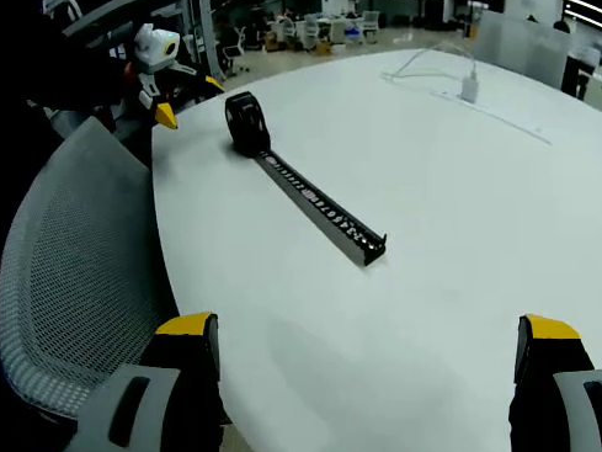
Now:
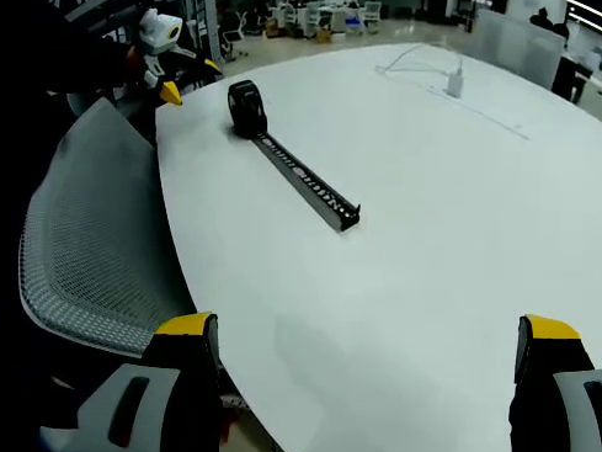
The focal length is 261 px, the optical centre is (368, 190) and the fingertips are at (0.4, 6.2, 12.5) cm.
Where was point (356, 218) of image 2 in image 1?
[382, 249]
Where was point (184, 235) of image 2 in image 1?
[178, 263]
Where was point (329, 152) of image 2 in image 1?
[341, 169]
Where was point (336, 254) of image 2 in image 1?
[357, 287]
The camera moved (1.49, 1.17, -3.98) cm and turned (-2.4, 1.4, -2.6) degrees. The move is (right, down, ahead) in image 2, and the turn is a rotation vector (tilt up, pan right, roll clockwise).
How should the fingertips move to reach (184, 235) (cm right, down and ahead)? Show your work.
In image 1: (178, 263)
Lens distortion: too large to triangulate
Estimated depth: about 23.6 cm
Right of the camera: about -20.6 cm
Down from the camera: about 5.1 cm
Offset = (right, down, depth) - fingertips = (-20.6, 5.1, 23.6) - (0.4, 6.2, 12.5) = (-21.0, -1.1, 11.1) cm
Is that point where the fingertips would close? no
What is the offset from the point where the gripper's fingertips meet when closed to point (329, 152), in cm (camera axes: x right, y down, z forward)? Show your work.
In image 1: (341, 169)
Lens distortion: small
Corrected for the turn = (341, 169) rotated by (2.4, -1.4, 2.6) degrees = (336, 157)
Disparity in x = 336 - 329 = 7 px, too small to triangulate
Estimated depth: about 35.0 cm
Right of the camera = (x - centre x) * depth / focal length = (329 - 368) * 35.0 / 261 = -5.2 cm
Down from the camera = (y - centre y) * depth / focal length = (152 - 190) * 35.0 / 261 = -5.1 cm
Offset = (right, down, depth) - fingertips = (-5.2, -5.1, 35.0) - (0.4, 6.2, 12.5) = (-5.6, -11.3, 22.5) cm
Is that point where the fingertips would close? no
